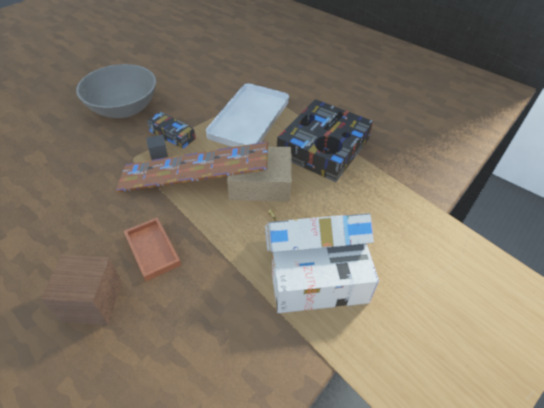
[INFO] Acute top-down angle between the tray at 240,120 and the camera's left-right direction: 67 degrees
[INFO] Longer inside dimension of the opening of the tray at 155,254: 73 millimetres
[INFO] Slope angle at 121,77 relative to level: 60 degrees
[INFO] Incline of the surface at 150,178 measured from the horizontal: 14 degrees
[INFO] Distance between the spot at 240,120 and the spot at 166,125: 129 millimetres
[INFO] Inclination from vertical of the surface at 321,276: 90 degrees
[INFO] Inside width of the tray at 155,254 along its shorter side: 40 millimetres
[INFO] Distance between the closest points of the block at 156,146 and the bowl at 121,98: 73 millimetres
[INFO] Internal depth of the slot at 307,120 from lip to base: 18 millimetres
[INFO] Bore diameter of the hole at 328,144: 43 millimetres
